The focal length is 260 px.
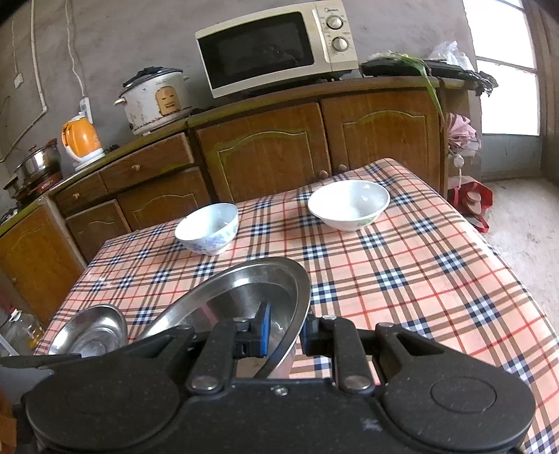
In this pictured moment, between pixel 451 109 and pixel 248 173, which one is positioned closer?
pixel 248 173

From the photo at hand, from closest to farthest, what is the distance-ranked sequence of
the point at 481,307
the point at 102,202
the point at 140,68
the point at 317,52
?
the point at 481,307
the point at 317,52
the point at 102,202
the point at 140,68

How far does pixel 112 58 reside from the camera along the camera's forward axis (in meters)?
0.88

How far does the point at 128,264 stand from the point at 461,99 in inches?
59.30

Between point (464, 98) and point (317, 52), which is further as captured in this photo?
point (464, 98)

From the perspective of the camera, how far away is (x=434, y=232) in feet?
1.27

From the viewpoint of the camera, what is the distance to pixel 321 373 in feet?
0.83

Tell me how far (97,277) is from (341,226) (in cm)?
58.4

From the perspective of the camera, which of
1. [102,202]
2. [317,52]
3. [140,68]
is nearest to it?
[317,52]

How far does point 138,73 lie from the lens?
73.0 cm

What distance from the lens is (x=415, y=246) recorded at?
37.7 cm

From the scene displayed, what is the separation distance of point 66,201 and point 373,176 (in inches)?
46.24

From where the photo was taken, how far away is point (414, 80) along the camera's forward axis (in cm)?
56.0

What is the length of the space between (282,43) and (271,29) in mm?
56

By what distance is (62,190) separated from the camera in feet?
2.63

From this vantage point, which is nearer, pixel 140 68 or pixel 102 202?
pixel 102 202

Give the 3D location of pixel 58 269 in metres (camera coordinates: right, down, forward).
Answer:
(-1.047, 0.114, 0.904)

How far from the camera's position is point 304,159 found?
2.408 feet

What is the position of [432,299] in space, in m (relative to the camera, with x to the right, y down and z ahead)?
(0.196, 0.070, 0.290)

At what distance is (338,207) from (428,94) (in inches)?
19.53

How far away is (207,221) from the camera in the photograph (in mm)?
532

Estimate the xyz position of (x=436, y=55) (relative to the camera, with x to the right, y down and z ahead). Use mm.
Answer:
(661, -799, 726)

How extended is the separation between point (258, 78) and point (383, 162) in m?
0.44
